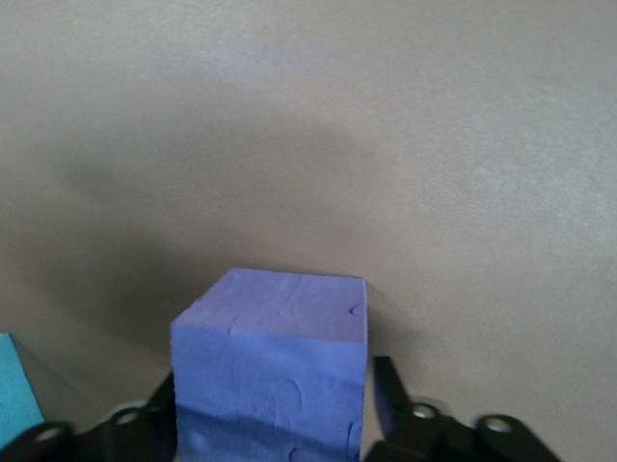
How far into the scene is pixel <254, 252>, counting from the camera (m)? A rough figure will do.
0.17 m.
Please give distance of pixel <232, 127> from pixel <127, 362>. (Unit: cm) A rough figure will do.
13 cm.
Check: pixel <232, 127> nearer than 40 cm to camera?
Yes.
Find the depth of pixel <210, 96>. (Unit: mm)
157 mm.
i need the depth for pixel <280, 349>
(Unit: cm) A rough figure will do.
11 cm.
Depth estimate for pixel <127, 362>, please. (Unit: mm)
188 mm.
